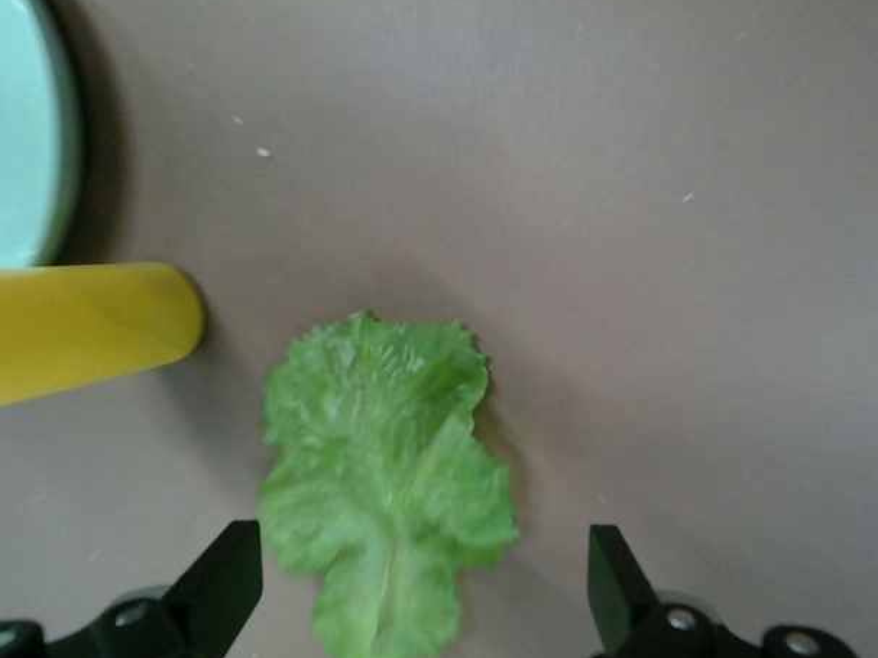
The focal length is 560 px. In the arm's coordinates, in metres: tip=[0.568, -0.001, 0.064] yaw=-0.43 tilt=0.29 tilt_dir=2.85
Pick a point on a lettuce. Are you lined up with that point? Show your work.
Lettuce: at (384, 499)
Going straight down, the gripper lands at: (470, 476)
Error right in the picture: about -0.040 m
Error up in the picture: about -0.020 m
Picture right, in the arm's axes = (cos(yaw), sin(yaw)) = (cos(-0.43), sin(-0.43)) = (0.909, -0.417)
Picture up, in the arm's axes = (-sin(yaw), cos(yaw)) = (0.417, 0.909)
Move = error right * picture right + error up * picture up = -0.040 * (0.909, -0.417) + (-0.020) * (0.417, 0.909) = (-0.045, -0.002) m
Goal = tip + move = (0.568, -0.001) + (-0.045, -0.002) = (0.523, -0.003) m
Length of the move = sqrt((-0.045)^2 + (-0.002)^2) = 0.045 m
Lined up (within 0.02 m)? 0.045 >= 0.02, so no
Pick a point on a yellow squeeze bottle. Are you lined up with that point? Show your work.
Yellow squeeze bottle: at (81, 323)
Going straight down, the gripper lands at: (470, 476)
Error right in the picture: about -0.129 m
Error up in the picture: about 0.058 m
Picture right, in the arm's axes = (cos(yaw), sin(yaw)) = (cos(-0.43), sin(-0.43)) = (0.909, -0.417)
Picture up, in the arm's axes = (-sin(yaw), cos(yaw)) = (0.417, 0.909)
Move = error right * picture right + error up * picture up = -0.129 * (0.909, -0.417) + 0.058 * (0.417, 0.909) = (-0.093, 0.107) m
Goal = tip + move = (0.568, -0.001) + (-0.093, 0.107) = (0.475, 0.106) m
Length of the move = sqrt((-0.093)^2 + 0.107^2) = 0.142 m
Lined up (within 0.02 m)? 0.142 >= 0.02, so no
